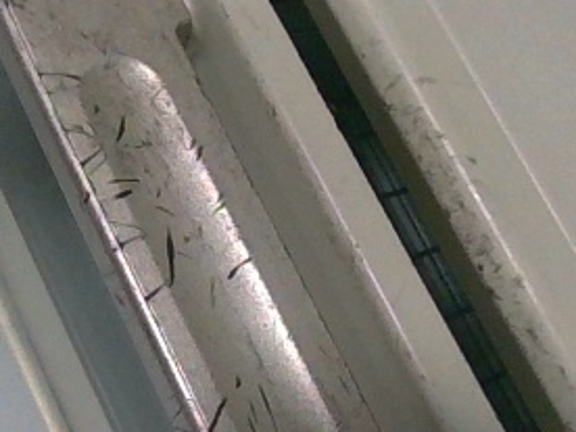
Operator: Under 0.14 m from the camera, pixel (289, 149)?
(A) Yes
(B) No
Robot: (A) Yes
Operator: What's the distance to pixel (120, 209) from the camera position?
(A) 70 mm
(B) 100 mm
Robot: (B) 100 mm
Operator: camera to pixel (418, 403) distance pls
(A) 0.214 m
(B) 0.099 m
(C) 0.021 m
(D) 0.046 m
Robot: (B) 0.099 m
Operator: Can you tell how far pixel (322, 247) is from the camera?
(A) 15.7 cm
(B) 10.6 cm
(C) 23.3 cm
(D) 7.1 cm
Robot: (B) 10.6 cm
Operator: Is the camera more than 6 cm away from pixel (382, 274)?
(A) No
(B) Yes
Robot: (B) Yes
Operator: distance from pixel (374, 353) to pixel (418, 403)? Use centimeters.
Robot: 0.8 cm.
